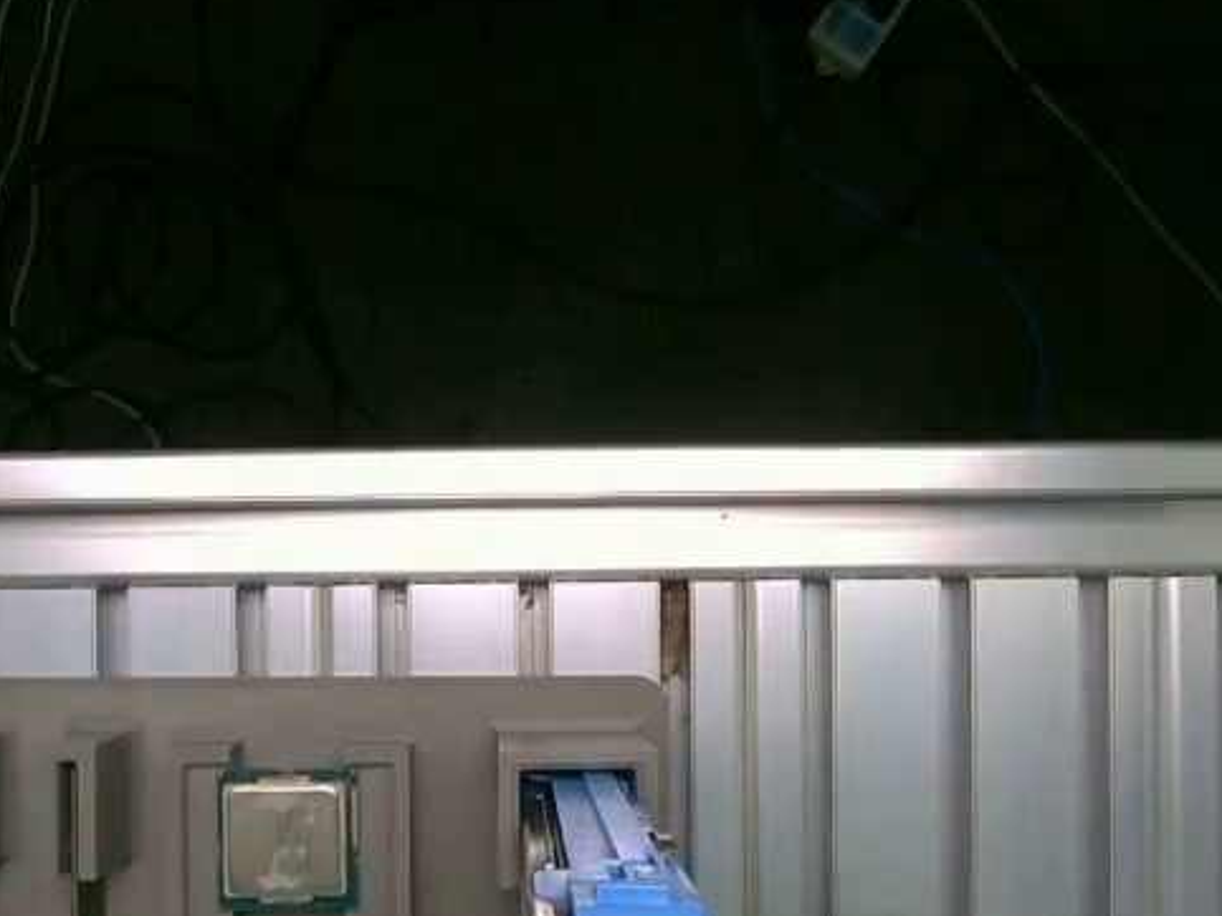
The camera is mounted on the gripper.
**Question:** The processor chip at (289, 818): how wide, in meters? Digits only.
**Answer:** 0.035

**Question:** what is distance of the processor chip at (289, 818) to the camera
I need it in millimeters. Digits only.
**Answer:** 262

